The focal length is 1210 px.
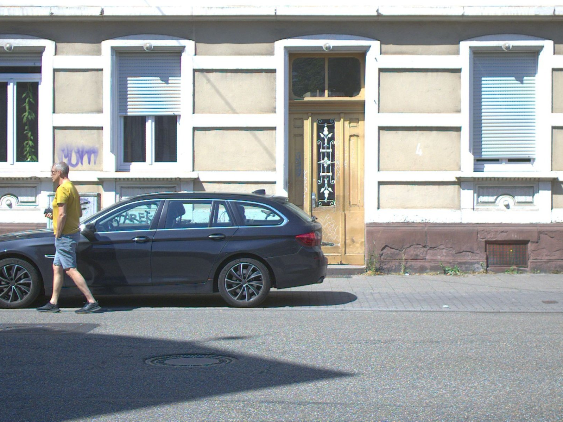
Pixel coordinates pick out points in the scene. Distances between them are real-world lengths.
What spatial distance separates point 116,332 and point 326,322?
2454 millimetres

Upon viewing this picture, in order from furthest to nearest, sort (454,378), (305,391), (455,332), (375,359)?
(455,332), (375,359), (454,378), (305,391)

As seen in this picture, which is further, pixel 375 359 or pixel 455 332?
pixel 455 332

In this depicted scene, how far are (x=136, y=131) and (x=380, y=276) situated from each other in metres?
4.89

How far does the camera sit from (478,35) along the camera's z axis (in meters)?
20.2

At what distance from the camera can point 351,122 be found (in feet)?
67.2

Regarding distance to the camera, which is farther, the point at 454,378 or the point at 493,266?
the point at 493,266

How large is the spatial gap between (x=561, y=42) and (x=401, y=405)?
43.3ft

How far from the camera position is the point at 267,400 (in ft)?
27.4

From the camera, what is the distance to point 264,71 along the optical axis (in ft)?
66.2

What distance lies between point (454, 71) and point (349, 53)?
1.78 meters

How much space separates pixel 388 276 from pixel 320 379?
1069cm

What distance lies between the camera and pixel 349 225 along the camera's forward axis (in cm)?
2051

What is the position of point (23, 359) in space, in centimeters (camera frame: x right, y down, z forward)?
(-224, 128, 1046)

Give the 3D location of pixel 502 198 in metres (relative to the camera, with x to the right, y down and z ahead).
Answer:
(3.70, -0.21, 20.21)

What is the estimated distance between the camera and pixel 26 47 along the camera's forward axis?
2026 centimetres

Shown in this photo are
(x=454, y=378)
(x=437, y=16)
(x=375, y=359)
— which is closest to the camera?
(x=454, y=378)

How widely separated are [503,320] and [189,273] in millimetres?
4033

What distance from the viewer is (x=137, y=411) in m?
8.12

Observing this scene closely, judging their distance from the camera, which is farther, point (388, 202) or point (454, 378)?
point (388, 202)

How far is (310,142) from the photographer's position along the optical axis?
20.5 m

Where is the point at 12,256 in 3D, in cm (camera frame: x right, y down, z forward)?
(-350, 59, 1568)

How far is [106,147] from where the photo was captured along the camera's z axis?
20263 millimetres
